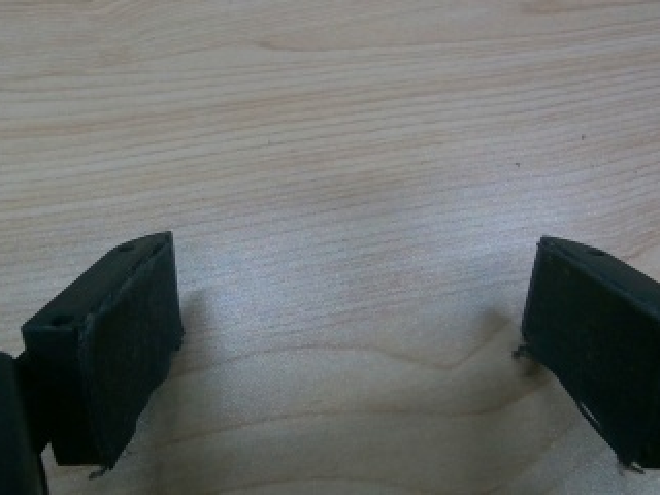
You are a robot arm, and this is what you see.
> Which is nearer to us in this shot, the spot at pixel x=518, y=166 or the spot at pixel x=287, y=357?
spot at pixel x=287, y=357
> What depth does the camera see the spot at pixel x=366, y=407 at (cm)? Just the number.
10.5
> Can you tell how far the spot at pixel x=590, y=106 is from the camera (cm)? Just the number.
15.1
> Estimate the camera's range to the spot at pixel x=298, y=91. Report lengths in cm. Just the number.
14.8
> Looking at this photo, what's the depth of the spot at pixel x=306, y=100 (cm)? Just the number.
14.7
